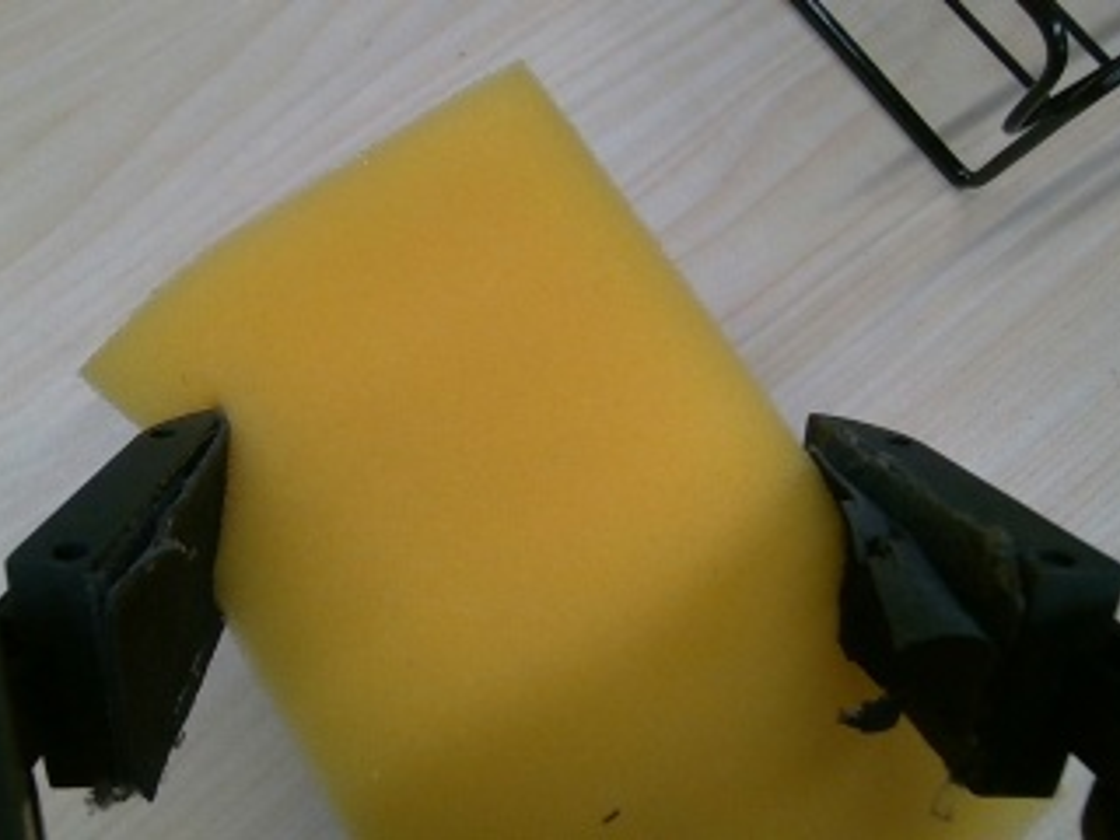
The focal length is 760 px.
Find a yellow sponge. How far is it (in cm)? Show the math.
Location: (530, 565)
Edge pixels: (291, 721), (786, 431)
Span in the image = √((786 − 291)² + (721 − 431)²) = 574 px
Physical span ≈ 7.4 cm
Depth = focal length × physical span ÷ span in the image = 760 × 7.4 ÷ 574 = 9.8 cm
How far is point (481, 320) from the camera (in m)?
0.10
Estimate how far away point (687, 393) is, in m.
0.10
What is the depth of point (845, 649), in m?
0.09
